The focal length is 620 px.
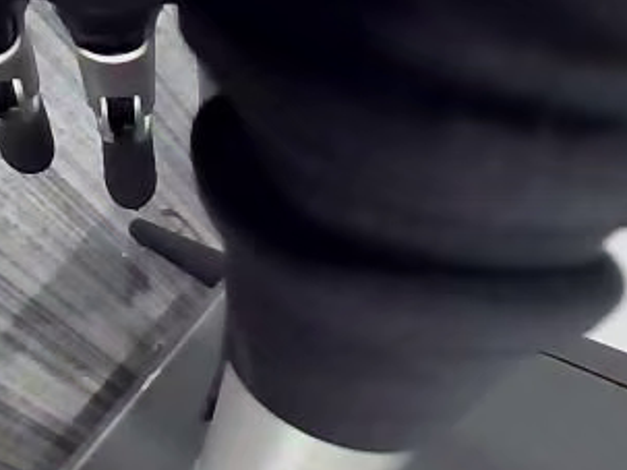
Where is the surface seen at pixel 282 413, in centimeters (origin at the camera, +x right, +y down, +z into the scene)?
(-0.4, 2.6, 8.8)

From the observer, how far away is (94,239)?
635 mm

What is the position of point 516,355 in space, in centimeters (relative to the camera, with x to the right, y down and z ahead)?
(2.3, 1.4, 7.6)

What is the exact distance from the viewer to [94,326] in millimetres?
659

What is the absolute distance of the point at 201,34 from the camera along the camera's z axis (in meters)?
0.07

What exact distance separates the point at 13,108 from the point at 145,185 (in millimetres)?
37

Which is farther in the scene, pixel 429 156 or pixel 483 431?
pixel 483 431

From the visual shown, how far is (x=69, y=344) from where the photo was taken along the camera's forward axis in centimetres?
64.6

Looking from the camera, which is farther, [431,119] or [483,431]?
[483,431]

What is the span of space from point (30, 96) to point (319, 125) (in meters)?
0.11

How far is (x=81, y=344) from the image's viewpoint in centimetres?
65.5

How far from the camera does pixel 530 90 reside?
0.184ft

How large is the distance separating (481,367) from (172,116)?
620 mm

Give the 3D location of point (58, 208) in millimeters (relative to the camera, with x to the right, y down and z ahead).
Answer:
(-257, -27, 603)

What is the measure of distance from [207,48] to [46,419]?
68.7 centimetres

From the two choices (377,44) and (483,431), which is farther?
(483,431)

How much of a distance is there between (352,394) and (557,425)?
244mm

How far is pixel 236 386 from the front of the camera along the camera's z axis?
92 millimetres

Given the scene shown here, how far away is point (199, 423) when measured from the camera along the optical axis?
15.43 inches

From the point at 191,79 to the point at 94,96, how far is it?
0.54 meters

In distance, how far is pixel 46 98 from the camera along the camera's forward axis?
22.37 inches
